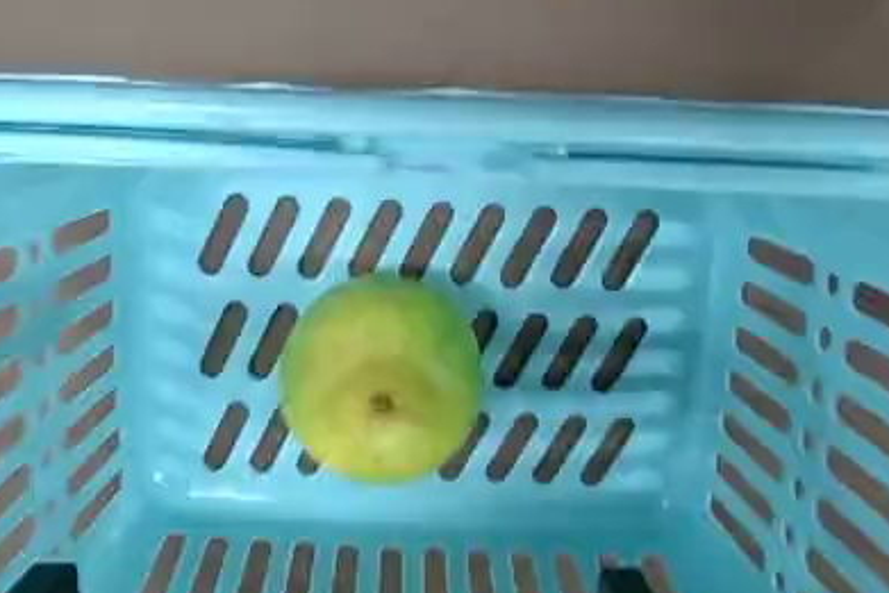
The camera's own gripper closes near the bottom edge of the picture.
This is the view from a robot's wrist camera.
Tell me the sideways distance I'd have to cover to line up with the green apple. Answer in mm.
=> Right 2 millimeters.
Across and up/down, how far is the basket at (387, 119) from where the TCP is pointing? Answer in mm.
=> Right 7 millimeters and up 83 millimeters.
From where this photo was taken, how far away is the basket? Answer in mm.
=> About 193 millimeters.
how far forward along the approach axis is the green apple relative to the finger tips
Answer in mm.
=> About 172 millimeters.
